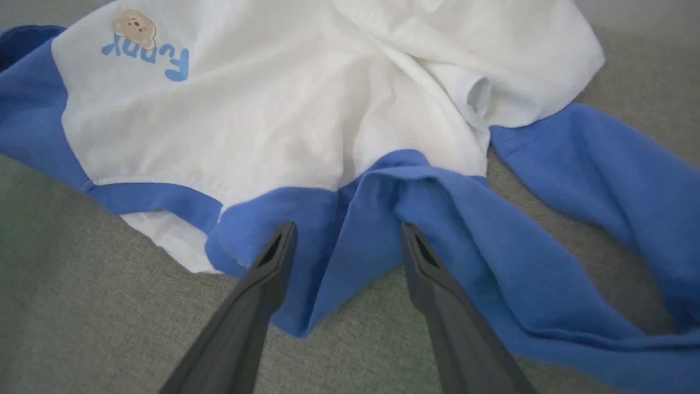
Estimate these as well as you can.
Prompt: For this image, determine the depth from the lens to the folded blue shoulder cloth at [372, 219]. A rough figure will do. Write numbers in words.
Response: Eleven centimetres

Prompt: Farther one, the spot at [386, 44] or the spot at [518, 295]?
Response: The spot at [386, 44]

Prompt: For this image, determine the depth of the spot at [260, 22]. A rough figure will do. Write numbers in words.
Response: Eighteen centimetres

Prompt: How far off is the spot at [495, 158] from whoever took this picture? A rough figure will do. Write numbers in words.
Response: Fifteen centimetres

